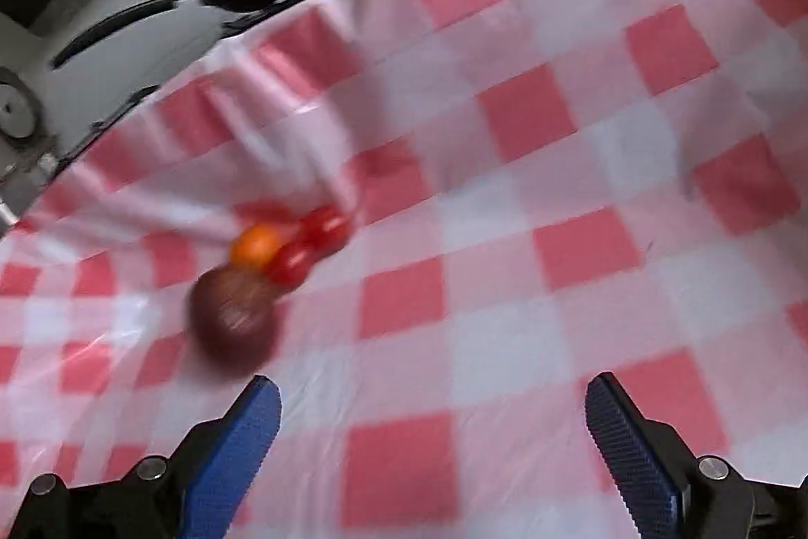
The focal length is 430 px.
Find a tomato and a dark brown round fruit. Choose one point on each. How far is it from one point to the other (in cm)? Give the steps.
Tomato: pixel (326, 228), depth ≈ 30.4 cm
Dark brown round fruit: pixel (233, 319), depth ≈ 22.8 cm
Offset across the image ≈ 7.0 cm
Depth offset = 30.4 - 22.8 = 7.6 cm
Distance = √(offset across the image² + depth offset²) = √(7.0² + 7.6²) = 10.3 cm
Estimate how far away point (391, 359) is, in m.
0.23
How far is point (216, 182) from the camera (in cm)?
30.6
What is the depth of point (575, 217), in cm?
25.6
